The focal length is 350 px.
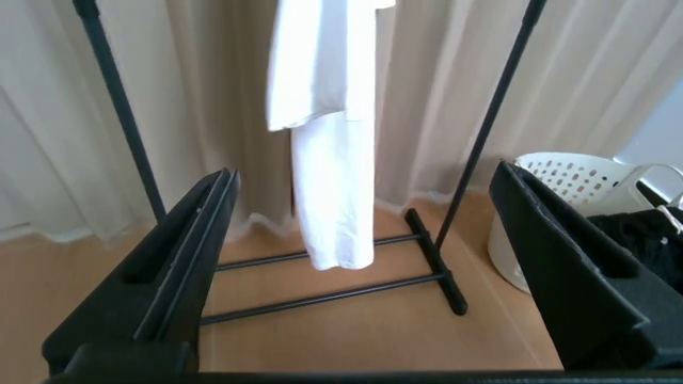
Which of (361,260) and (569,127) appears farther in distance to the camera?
(569,127)

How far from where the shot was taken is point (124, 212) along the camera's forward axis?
1069 millimetres

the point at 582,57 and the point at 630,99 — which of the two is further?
the point at 630,99

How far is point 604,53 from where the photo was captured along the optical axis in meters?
1.07

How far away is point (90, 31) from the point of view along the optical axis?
0.48 m

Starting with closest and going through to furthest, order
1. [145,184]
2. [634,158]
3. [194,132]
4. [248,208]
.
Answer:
1. [145,184]
2. [194,132]
3. [248,208]
4. [634,158]

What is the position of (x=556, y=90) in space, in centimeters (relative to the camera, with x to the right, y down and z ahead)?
(71.0, -33.0, 112.6)

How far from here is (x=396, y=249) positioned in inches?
46.08

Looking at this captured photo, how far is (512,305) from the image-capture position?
1.03 m

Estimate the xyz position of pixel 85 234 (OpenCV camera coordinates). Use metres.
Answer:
(-0.799, 0.135, 1.097)

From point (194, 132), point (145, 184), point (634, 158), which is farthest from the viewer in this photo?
point (634, 158)

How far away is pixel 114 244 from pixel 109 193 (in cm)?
20.4

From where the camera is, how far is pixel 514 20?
35.60 inches

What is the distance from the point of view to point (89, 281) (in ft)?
3.34

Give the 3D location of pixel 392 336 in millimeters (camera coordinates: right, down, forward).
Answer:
(146, 393, 943)

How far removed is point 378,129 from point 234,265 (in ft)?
2.02

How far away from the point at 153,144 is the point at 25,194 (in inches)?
16.31

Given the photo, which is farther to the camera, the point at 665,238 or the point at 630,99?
the point at 630,99

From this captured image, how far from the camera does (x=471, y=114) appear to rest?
3.624ft

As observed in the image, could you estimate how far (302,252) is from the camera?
1.12m

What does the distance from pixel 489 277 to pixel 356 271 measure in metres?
0.42

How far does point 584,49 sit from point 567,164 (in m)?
0.35

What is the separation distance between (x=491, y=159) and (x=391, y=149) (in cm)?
41.5
